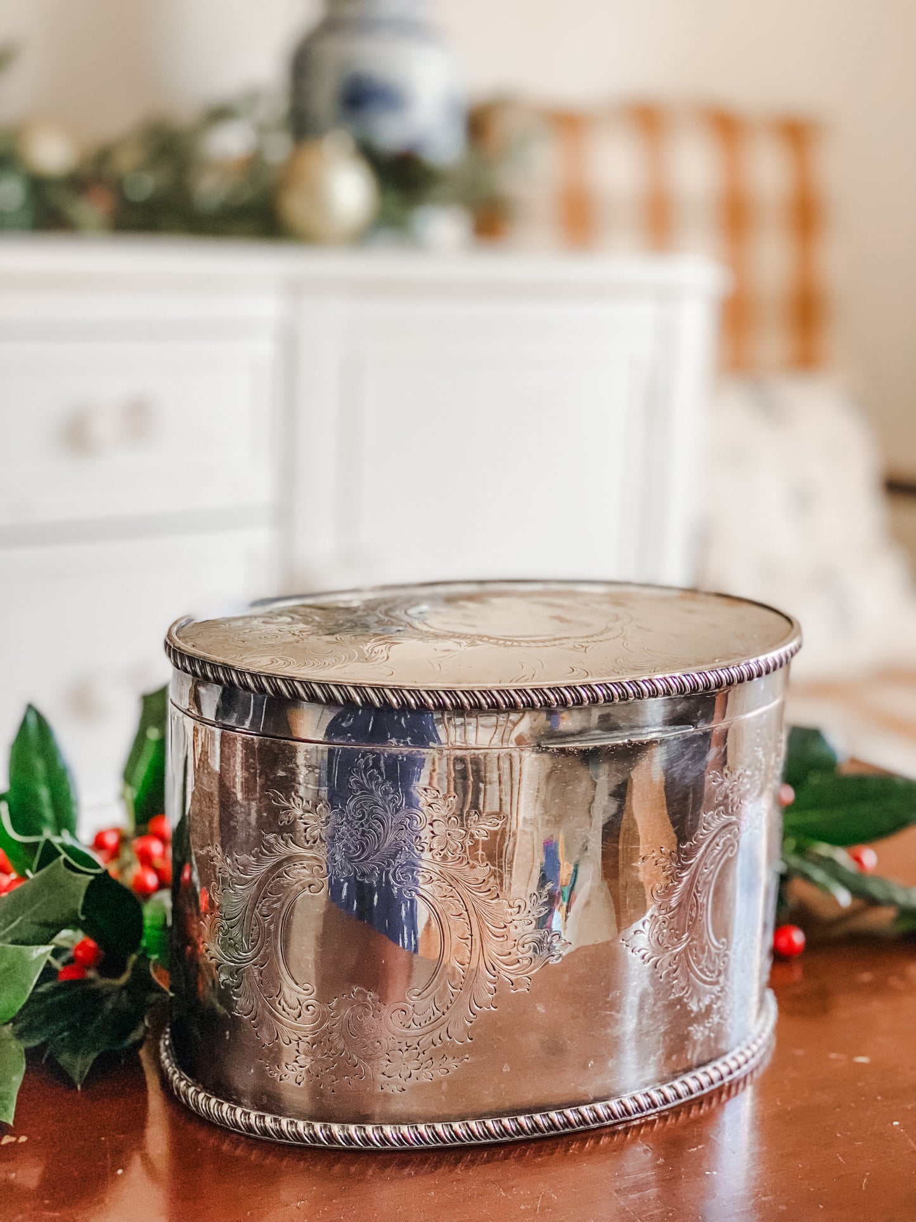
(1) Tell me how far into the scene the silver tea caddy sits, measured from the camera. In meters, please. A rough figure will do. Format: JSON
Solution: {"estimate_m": 0.5}
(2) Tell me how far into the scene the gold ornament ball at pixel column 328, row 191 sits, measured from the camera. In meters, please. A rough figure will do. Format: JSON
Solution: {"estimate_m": 1.4}
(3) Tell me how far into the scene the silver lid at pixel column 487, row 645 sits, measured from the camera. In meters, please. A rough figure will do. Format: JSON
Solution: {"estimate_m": 0.6}
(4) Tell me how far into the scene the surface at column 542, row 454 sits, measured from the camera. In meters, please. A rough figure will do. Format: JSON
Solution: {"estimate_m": 1.5}
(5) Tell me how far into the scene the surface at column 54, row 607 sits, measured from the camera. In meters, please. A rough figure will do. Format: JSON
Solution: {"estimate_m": 1.3}
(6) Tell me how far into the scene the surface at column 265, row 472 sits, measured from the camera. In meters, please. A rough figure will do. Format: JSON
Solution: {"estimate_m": 1.4}
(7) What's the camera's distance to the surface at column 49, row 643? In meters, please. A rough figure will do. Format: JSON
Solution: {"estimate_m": 1.3}
